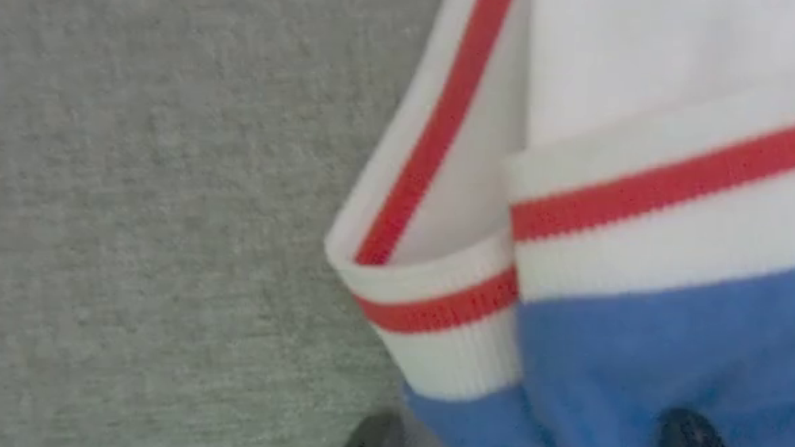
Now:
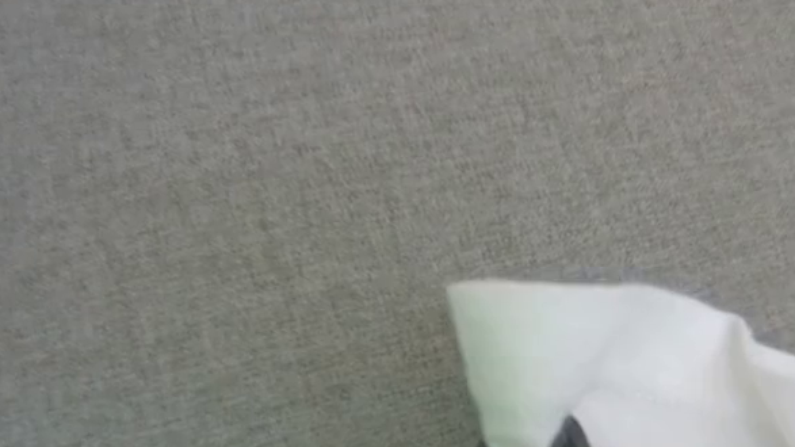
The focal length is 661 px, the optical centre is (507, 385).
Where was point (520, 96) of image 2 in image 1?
out of view
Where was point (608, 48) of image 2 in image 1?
out of view
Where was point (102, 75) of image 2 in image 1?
out of view
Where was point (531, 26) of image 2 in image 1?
out of view
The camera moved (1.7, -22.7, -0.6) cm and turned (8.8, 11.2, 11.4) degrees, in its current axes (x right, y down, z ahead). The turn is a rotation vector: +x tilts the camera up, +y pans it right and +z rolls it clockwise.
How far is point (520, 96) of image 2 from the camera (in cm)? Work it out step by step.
Match in image 1: out of view, so can't triangulate
Estimated depth ≈ 12.5 cm
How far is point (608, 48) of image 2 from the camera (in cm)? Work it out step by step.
Match in image 1: out of view, so can't triangulate
Estimated depth ≈ 12.9 cm
